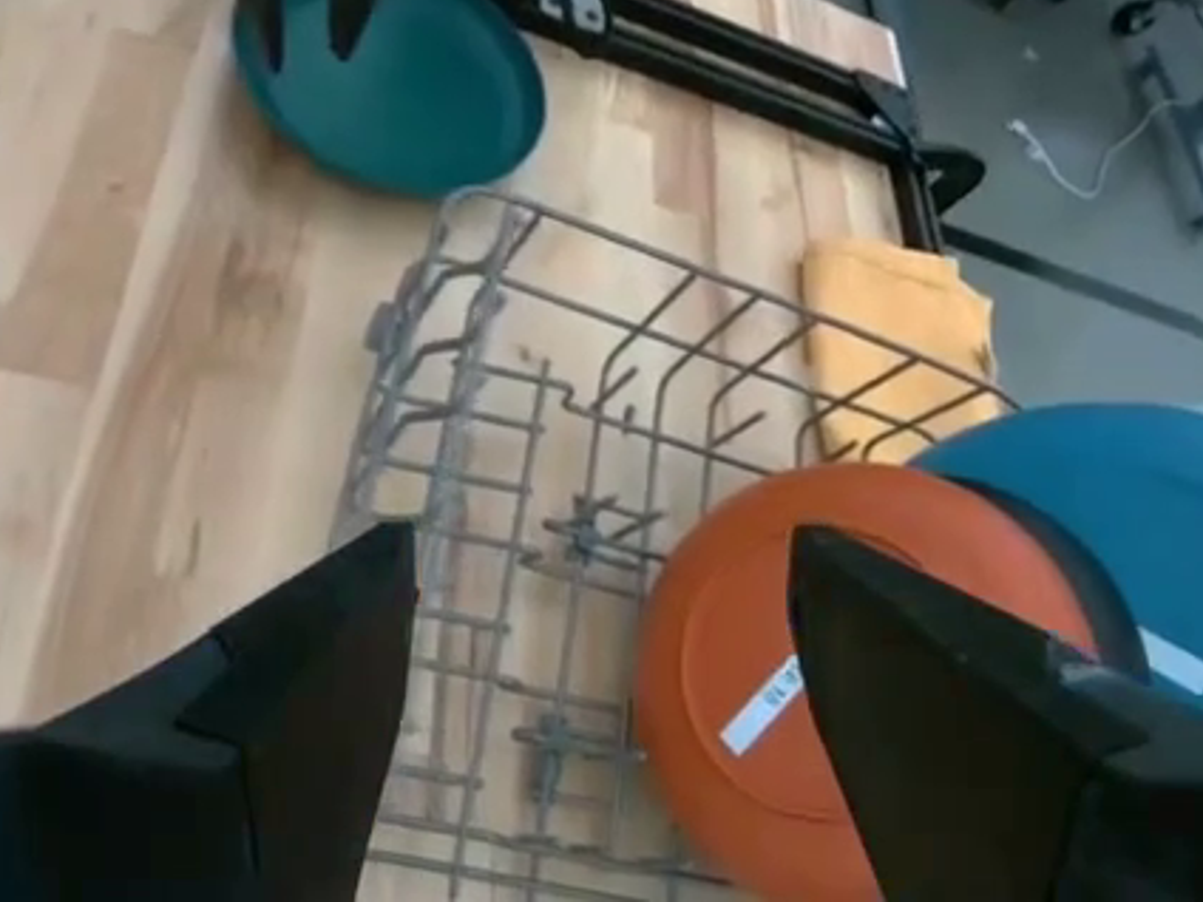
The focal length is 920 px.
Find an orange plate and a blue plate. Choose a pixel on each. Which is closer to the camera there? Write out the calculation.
Orange plate: pixel (756, 804), depth ~ 37.4 cm
Blue plate: pixel (415, 117), depth ~ 56.8 cm
Comparison: 37.4 < 56.8
Closer: orange plate
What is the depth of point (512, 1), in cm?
63.6
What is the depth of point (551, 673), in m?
0.453
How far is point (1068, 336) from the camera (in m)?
2.204
